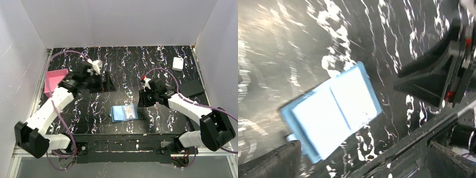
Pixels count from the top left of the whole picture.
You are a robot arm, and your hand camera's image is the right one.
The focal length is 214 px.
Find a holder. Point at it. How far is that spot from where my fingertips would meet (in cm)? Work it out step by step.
Where the fingertips would meet: at (362, 144), depth ≈ 14.9 cm
Holder: at (331, 110), depth ≈ 34.7 cm
Ahead = object depth − fingertip depth = 34.7 − 14.9 = 19.8 cm
Right of the fingertips ≈ -5.3 cm
Down from the fingertips ≈ -3.3 cm
Straight-line distance = √(ahead² + right² + down²) = √(19.8² + (-5.3)² + (-3.3)²) = 20.8 cm
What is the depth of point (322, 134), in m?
0.342
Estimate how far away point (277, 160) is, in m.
0.111
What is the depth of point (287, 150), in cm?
12.7
